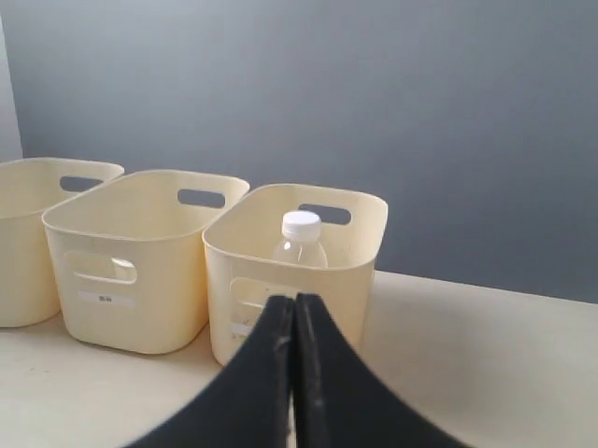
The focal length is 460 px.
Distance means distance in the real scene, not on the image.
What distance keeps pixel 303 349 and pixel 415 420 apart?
0.092ft

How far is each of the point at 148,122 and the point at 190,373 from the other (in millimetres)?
733

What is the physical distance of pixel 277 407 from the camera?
6.9 cm

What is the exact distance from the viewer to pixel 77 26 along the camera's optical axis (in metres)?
1.043

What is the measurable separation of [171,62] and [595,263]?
38.65 inches

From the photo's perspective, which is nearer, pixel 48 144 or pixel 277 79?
pixel 277 79

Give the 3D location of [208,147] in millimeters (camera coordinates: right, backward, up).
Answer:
(-202, -1049, 130)

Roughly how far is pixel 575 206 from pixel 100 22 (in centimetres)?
106.7

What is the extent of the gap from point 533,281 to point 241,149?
688mm

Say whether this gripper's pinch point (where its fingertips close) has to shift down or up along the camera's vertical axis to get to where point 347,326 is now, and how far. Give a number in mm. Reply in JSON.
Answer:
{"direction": "down", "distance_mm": 82}

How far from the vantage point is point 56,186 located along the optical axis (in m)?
0.712

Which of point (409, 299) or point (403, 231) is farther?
point (403, 231)

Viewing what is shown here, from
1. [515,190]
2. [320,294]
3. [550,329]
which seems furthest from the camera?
[515,190]

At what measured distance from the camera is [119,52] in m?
1.035

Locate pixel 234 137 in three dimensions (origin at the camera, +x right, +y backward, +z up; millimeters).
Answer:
(-140, -1027, 148)

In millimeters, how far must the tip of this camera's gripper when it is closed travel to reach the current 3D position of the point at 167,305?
388

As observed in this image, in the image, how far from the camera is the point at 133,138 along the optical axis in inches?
42.97

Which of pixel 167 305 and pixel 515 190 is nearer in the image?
pixel 167 305

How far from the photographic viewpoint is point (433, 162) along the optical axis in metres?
0.948

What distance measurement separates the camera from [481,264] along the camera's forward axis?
3.253ft

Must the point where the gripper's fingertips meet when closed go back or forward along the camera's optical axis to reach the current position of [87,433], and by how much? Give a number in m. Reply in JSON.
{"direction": "forward", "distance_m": 0.276}

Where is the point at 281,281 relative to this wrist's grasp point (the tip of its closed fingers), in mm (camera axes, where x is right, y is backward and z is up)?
(-14, -290, -37)

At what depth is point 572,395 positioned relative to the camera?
466 mm

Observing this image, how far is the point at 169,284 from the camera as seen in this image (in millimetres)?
468

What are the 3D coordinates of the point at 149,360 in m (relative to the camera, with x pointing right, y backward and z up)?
(-0.157, -0.492, -0.167)

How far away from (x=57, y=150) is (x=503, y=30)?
1044 millimetres

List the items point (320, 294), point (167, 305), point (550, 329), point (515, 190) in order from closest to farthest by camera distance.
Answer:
point (320, 294)
point (167, 305)
point (550, 329)
point (515, 190)
